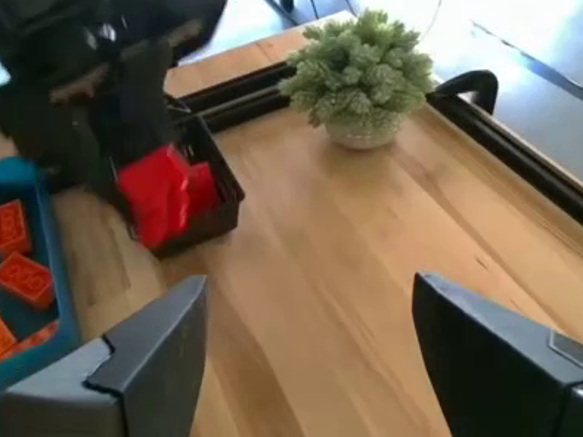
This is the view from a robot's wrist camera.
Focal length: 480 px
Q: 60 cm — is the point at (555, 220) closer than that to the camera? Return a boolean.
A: True
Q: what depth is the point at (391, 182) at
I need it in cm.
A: About 52.0 cm
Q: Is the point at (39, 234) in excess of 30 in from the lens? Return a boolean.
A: False
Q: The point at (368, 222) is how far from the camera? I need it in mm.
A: About 485 mm
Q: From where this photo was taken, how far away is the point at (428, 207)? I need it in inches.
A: About 19.4 in
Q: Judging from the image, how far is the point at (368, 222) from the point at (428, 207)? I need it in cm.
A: About 6.4 cm
